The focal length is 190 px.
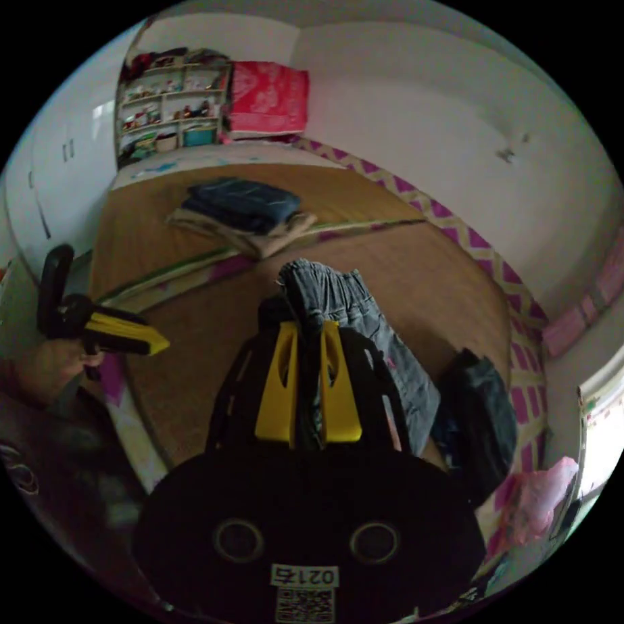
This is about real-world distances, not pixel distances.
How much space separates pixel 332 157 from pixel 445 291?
2.21 meters

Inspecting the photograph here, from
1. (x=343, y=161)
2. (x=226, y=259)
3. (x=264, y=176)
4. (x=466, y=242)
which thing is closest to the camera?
(x=226, y=259)

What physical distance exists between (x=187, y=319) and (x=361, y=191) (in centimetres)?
151.4

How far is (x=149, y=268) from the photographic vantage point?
1.409ft

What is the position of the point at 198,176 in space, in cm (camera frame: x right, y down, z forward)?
(-69.6, -84.2, 89.7)

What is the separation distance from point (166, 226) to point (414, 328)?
0.94 metres

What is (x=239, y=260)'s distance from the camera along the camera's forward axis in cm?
53.2

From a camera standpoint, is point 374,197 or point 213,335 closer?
point 213,335

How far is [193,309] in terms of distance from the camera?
0.41 meters

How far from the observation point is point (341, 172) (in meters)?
1.65

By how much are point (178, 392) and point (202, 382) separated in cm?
5.5

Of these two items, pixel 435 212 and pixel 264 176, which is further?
pixel 435 212

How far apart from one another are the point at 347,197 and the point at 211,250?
1.01 m

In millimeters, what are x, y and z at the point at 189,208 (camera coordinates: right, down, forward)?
(-438, -377, 555)

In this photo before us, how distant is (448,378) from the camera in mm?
417

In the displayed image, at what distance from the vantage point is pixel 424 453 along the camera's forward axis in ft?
1.01

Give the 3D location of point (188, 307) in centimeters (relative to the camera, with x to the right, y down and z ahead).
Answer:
(-29.6, -1.3, 40.6)

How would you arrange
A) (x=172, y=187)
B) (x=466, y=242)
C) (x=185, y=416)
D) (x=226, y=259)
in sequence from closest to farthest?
(x=185, y=416) → (x=226, y=259) → (x=172, y=187) → (x=466, y=242)

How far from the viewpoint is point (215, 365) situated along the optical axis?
1.150 feet

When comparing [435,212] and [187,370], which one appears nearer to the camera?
[187,370]

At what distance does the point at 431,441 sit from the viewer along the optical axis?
0.33m

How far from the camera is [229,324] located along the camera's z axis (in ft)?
1.35

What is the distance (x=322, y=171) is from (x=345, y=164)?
0.74 m
